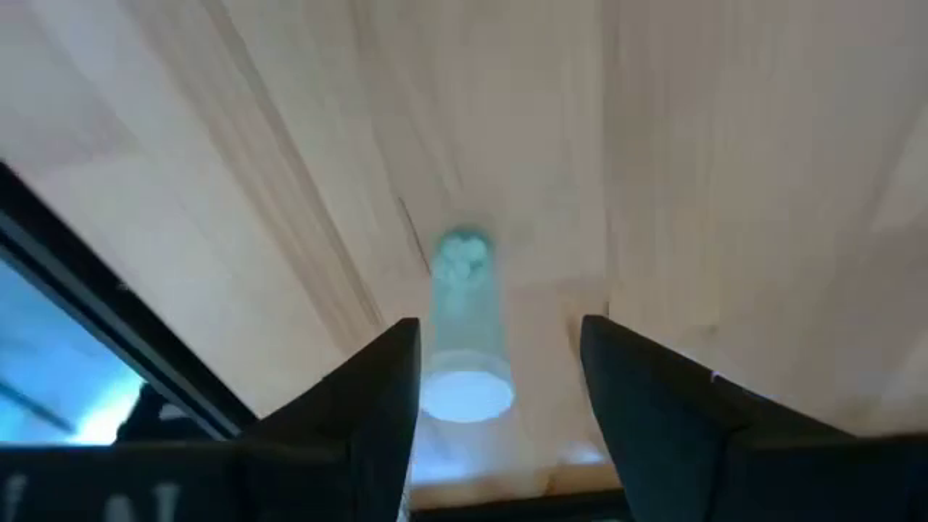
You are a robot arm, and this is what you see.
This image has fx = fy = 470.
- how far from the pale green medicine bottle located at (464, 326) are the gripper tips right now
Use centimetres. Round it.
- 3 cm
